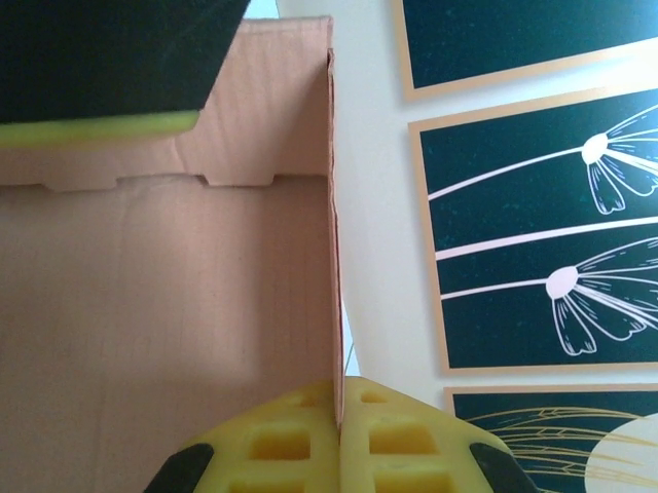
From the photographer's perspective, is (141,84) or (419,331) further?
(419,331)

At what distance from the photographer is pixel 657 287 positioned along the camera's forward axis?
0.437 meters

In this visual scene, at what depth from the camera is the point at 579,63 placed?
0.373 m

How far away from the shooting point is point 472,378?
53.3 cm

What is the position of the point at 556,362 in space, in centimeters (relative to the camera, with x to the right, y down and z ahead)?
(28.2, 13.8, 49.8)

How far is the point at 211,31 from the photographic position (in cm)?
6.1

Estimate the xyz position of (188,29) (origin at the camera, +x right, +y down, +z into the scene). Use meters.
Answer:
(-0.021, -0.033, 0.060)

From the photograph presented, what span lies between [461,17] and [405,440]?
16.23 inches

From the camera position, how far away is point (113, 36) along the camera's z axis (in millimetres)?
58

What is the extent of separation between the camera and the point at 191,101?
71 millimetres

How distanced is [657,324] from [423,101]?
36.4 cm

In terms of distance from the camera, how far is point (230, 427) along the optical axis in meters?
0.069

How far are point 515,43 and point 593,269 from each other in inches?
10.02

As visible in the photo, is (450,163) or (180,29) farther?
(450,163)

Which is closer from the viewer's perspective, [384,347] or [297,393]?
[297,393]

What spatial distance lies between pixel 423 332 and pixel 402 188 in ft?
0.624

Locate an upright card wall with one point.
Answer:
(155,309)

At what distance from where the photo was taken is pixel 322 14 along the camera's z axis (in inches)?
15.74
